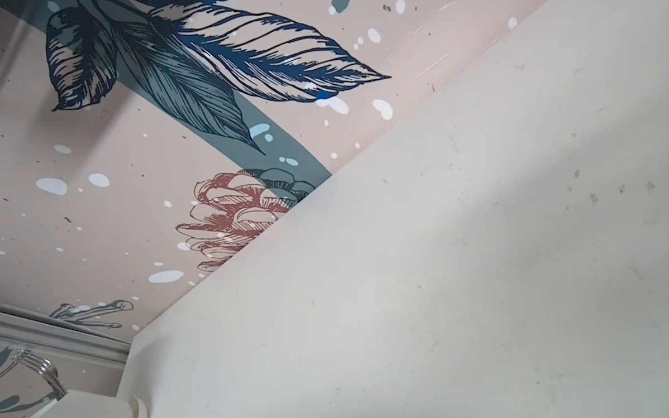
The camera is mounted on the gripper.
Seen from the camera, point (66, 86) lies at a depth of 48.0 cm.
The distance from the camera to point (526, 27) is 36.9 cm.
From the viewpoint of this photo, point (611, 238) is 21.7 cm away.
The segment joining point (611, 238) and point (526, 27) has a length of 24.0 cm.
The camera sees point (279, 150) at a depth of 51.9 cm.
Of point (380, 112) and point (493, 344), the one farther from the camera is point (380, 112).
